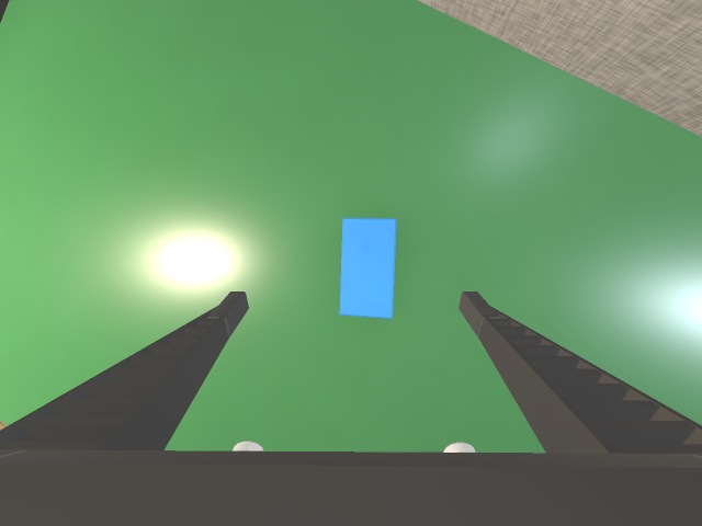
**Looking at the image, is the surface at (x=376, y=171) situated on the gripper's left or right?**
Right.

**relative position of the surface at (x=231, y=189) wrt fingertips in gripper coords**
Left 122 millimetres / up 27 millimetres / forward 160 millimetres.

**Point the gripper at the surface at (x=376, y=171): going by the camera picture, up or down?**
Up.

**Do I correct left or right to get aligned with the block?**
Right.

